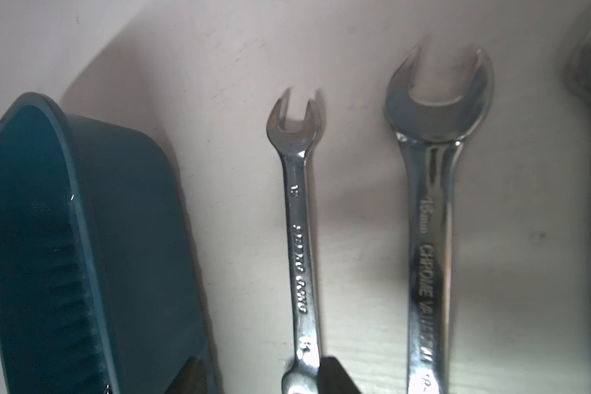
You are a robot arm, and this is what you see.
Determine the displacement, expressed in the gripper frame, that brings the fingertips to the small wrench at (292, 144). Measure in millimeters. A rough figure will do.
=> 15 to the right, 57 up, 67 forward
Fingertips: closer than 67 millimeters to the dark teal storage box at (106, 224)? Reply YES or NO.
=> NO.
